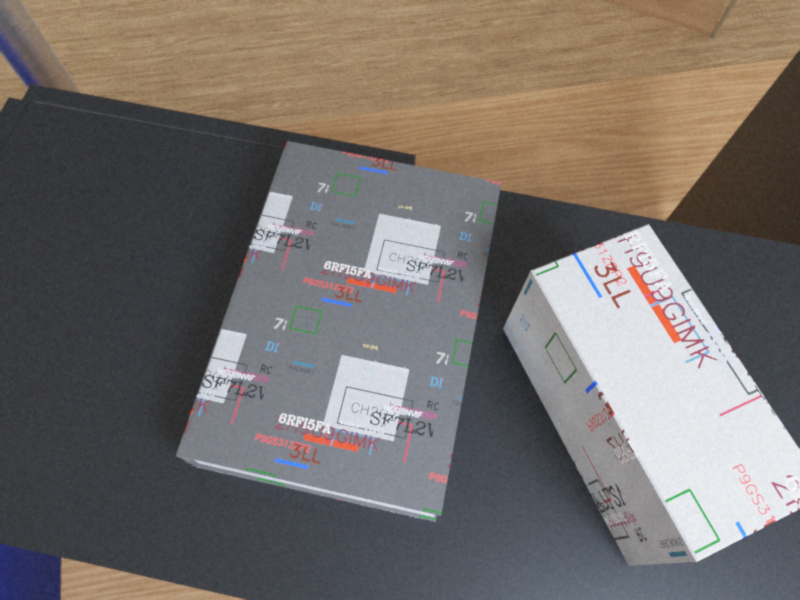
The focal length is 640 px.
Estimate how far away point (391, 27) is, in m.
1.853
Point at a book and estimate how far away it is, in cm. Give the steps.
Position in the image: (349, 333)
Edge pixels: (229, 304), (470, 352)
Apparent size = √((470 - 229)² + (352 - 304)²) = 246 px
Physical size ≈ 12.3 cm
Distance from the camera = focal length × physical size / apparent size = 640 × 12.3 / 246 = 32.0 cm
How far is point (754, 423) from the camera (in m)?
0.264
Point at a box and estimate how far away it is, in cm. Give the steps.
Position in the image: (652, 402)
Edge pixels: (578, 252), (732, 542)
Apparent size = √((732 - 578)² + (542 - 252)²) = 328 px
Physical size ≈ 13.2 cm
Distance from the camera = focal length × physical size / apparent size = 640 × 13.2 / 328 = 25.8 cm
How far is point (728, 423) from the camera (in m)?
0.264
